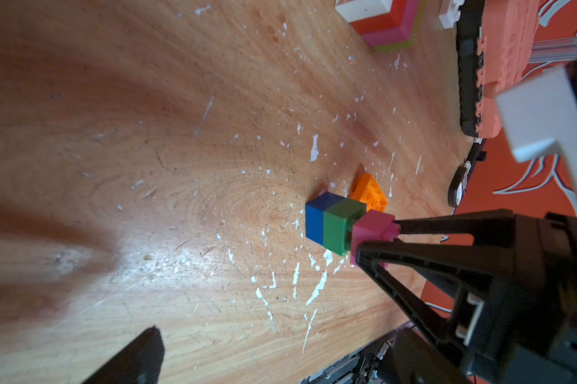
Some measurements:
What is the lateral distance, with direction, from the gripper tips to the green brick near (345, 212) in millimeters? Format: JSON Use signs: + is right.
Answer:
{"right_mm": 52}
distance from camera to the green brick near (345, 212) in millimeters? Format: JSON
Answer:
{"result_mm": 181}
